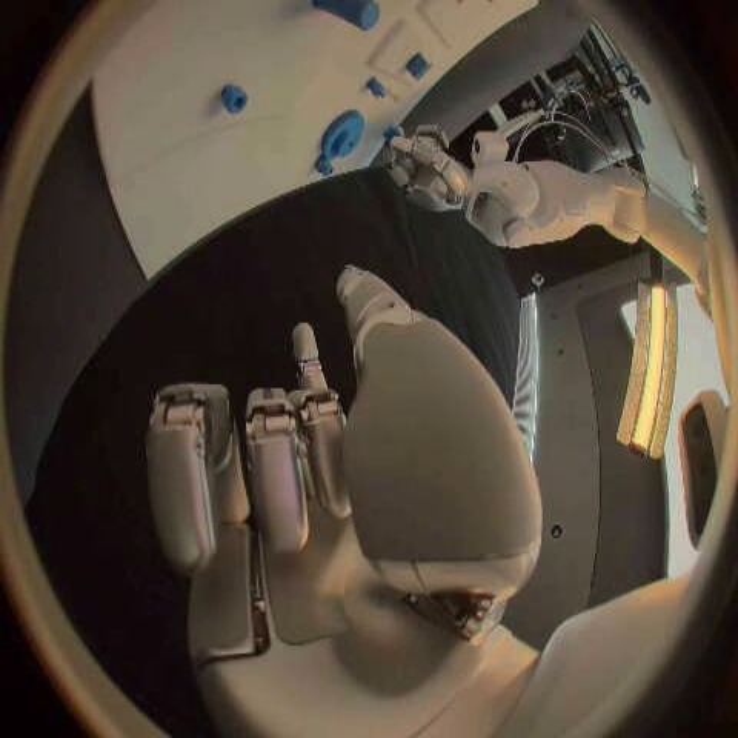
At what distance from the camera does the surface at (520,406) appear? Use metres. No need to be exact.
~1.40 m.
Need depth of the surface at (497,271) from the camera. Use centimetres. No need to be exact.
~174 cm.
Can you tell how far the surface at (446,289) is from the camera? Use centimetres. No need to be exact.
~105 cm.
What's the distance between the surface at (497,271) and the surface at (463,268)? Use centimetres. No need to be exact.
~87 cm.
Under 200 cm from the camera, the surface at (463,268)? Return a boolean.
True
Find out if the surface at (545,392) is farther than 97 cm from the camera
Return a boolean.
True
